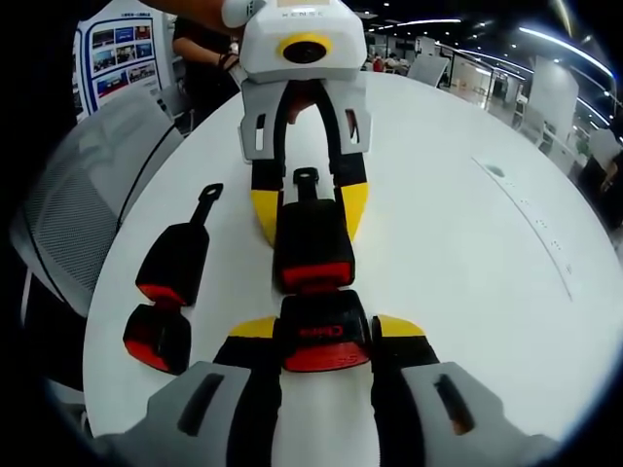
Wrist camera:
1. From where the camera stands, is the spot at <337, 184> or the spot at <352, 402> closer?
spot at <352, 402>
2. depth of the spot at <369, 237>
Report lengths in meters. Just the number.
0.183
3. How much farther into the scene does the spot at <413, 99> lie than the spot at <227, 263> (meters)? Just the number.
0.439
